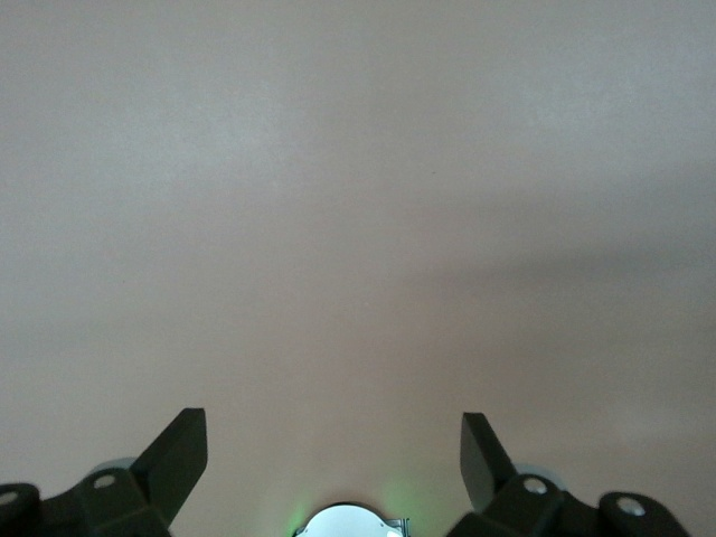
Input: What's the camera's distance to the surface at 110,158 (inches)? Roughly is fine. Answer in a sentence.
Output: Measured from the camera, the surface at 110,158 is 23 in away.
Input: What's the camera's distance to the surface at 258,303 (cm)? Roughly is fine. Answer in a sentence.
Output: The z-distance from the camera to the surface at 258,303 is 62 cm.
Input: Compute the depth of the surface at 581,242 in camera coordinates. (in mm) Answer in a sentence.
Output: Measured from the camera, the surface at 581,242 is 598 mm away.
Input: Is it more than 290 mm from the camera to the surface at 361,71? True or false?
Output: true
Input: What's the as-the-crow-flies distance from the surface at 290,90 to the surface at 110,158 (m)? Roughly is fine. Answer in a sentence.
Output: The real-world distance between the surface at 290,90 and the surface at 110,158 is approximately 0.26 m.
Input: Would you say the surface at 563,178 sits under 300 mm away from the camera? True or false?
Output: false
